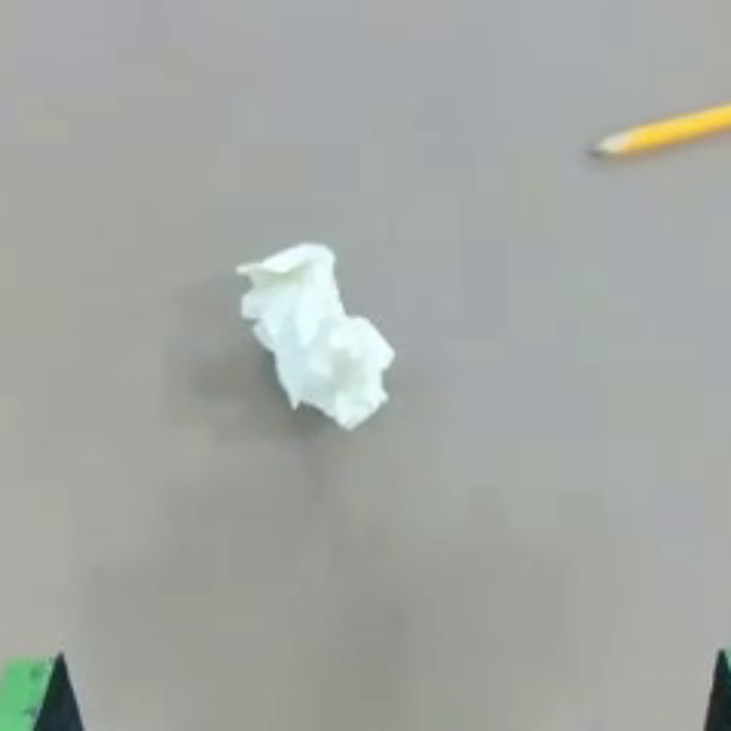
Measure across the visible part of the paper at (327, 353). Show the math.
Physical span ≈ 6.1 cm
Endpoints: (271, 259), (365, 416)
Apparent span = √((365 - 271)² + (416 - 259)²) = 183 px
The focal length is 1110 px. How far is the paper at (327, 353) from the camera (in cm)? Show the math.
Distance from the camera = focal length × physical span / apparent span = 1110 × 6.1 / 183 = 37.0 cm
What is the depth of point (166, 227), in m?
0.381
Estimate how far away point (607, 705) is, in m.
0.373
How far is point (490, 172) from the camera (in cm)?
39.6
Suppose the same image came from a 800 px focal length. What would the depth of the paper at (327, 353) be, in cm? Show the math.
Distance from the camera = focal length × physical span / apparent span = 800 × 6.1 / 183 = 26.7 cm
